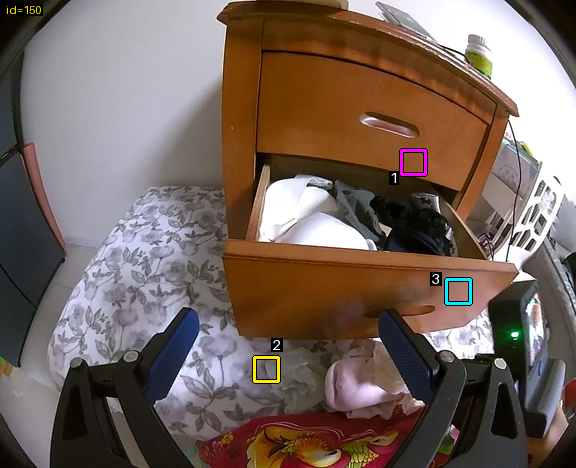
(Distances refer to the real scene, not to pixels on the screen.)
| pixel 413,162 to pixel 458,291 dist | 21 cm. |
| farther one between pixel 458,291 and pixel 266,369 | Pixel 266,369. |
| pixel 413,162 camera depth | 29 cm. |
